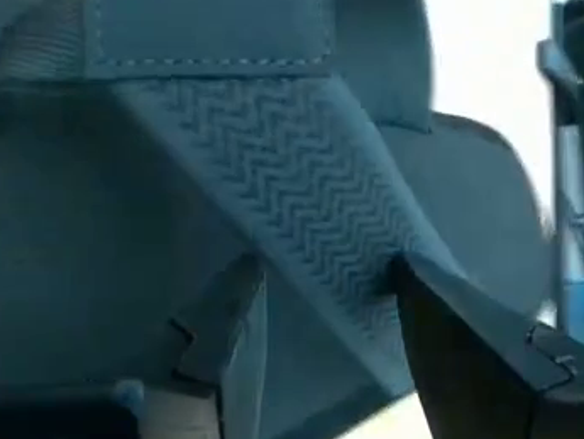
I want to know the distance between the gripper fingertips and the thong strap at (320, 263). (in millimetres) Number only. 10
